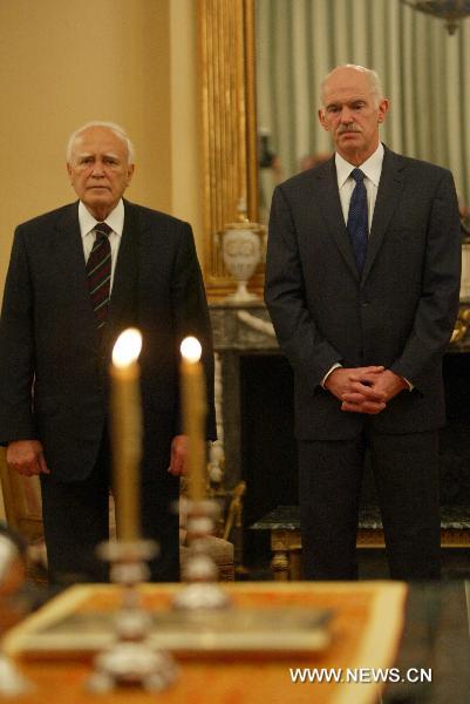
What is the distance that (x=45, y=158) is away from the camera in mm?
9627

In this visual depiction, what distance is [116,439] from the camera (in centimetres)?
495

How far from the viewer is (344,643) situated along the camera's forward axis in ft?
7.41

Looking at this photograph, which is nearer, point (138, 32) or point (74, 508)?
point (74, 508)

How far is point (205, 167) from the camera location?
9.22m

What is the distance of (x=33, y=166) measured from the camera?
31.6 feet

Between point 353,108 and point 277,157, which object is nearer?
point 353,108

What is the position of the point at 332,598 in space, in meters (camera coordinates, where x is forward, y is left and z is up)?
(2.63, -0.12, -0.31)

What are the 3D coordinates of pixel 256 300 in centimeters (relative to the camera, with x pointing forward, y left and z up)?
(906, -9, 22)

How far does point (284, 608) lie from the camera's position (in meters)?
2.44

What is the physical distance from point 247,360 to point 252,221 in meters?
0.66

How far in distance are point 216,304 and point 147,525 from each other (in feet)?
13.5

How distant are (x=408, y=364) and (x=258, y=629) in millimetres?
2802

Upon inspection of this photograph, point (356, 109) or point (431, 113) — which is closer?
point (356, 109)

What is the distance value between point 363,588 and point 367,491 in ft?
22.1

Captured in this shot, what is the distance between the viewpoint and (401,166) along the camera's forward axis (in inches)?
208

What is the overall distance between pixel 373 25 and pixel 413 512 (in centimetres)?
447

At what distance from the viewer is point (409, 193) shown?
5232 millimetres

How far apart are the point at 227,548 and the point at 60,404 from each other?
192 cm

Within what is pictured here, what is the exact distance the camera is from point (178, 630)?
7.38ft

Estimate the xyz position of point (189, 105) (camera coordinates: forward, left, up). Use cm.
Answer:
(927, 20, 109)
